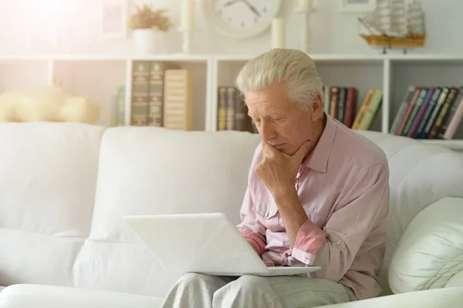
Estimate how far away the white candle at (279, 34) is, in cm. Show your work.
Edges: (278, 17), (278, 47)
Actual span ~ 13.1 cm
Apparent span = 47 - 17 = 30 px
Focal length ~ 660 px
Distance = focal length * actual span / apparent span = 660 * 13.1 / 30 = 288.2 cm
